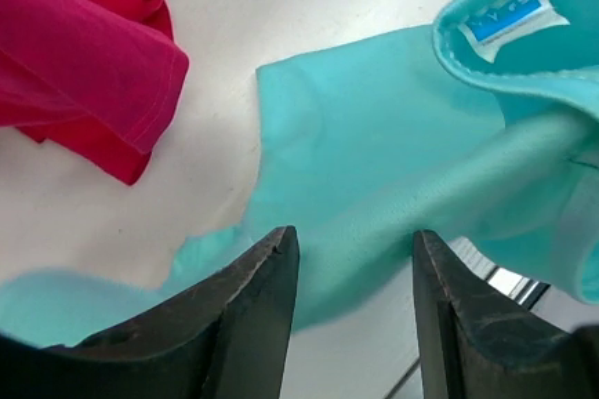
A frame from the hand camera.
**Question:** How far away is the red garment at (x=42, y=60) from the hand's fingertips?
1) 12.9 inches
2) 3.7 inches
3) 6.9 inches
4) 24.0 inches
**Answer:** 3

